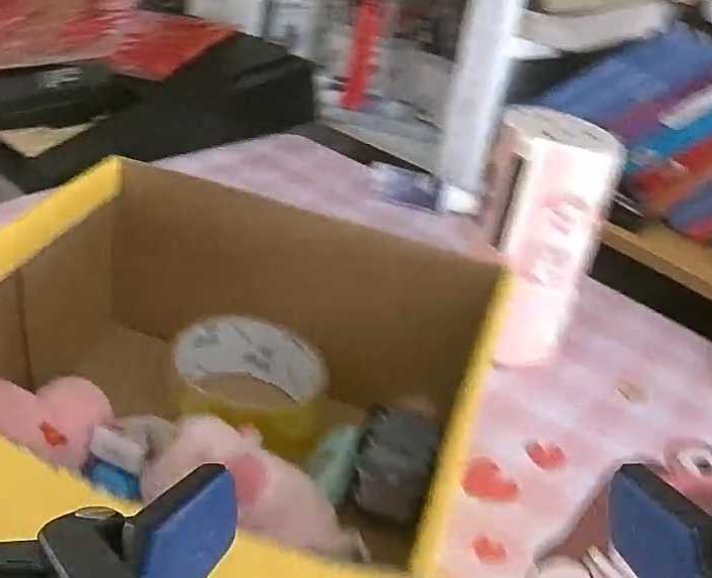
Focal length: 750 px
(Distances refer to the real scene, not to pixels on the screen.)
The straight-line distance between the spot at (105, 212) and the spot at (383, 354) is seven inches.
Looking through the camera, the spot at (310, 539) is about eleven inches away.
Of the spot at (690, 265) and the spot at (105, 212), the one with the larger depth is the spot at (690, 265).
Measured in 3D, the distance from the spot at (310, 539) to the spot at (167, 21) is thirty inches.
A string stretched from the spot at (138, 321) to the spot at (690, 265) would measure eighteen inches.
